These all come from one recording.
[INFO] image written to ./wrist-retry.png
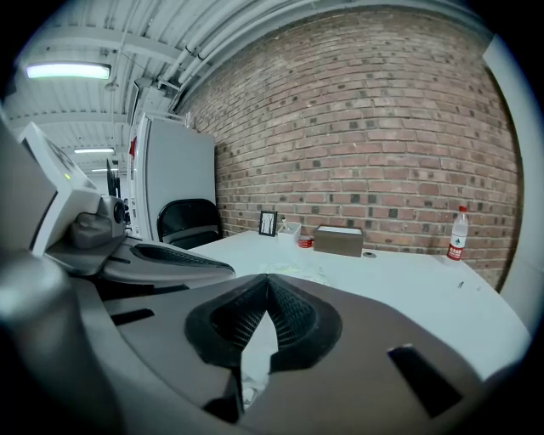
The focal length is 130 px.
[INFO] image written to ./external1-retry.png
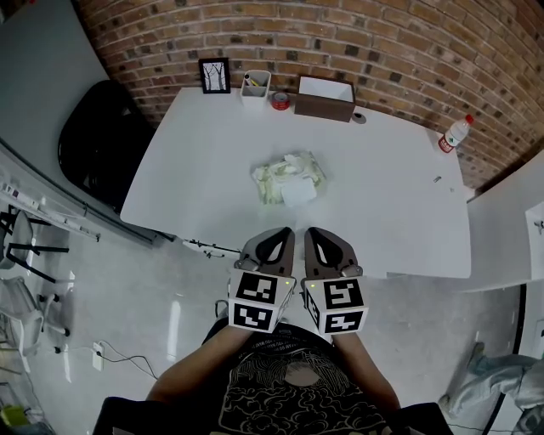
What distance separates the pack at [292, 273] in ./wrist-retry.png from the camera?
0.271 m
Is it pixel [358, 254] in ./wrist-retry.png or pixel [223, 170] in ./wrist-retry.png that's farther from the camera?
pixel [223, 170] in ./wrist-retry.png
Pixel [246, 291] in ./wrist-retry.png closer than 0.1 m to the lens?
yes
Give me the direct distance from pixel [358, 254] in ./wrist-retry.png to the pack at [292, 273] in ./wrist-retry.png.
0.335 m
